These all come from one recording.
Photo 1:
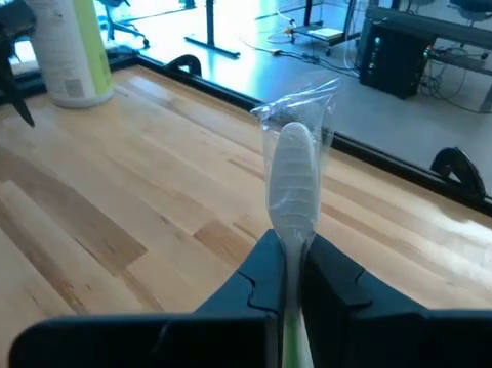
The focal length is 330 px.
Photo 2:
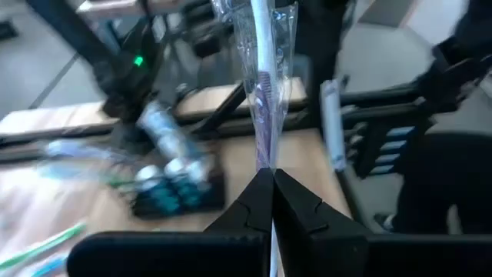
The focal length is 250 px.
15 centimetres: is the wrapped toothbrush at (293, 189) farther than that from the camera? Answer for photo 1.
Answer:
No
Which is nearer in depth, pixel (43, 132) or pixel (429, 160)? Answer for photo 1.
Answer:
Pixel (43, 132) is closest.
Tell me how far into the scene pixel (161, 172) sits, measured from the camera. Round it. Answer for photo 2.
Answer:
34 centimetres.
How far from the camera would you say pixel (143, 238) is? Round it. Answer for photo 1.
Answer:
I'd estimate 37 centimetres.
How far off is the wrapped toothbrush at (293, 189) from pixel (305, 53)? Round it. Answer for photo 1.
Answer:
Estimated: 360 centimetres.
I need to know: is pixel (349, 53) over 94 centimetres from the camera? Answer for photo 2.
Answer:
Yes
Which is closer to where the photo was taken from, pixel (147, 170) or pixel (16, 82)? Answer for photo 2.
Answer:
That would be pixel (147, 170).
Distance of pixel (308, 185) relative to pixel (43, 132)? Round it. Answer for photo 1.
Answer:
About 56 centimetres apart.
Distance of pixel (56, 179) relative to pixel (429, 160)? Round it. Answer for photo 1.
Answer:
approx 216 centimetres
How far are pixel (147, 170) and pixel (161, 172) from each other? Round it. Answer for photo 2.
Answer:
My estimate is 2 centimetres.
